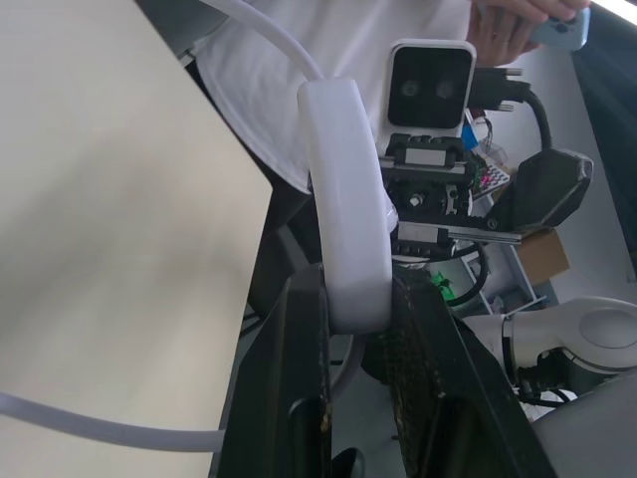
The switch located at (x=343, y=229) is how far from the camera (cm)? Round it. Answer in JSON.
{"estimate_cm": 8}

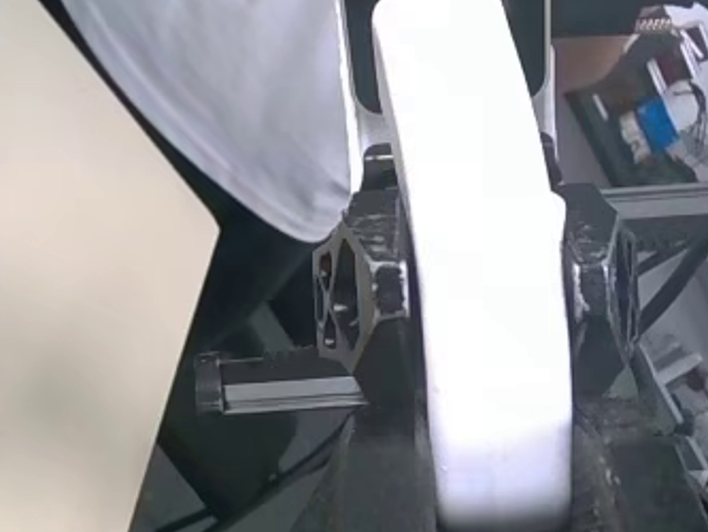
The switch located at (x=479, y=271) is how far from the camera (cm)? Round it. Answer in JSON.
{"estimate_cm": 8}

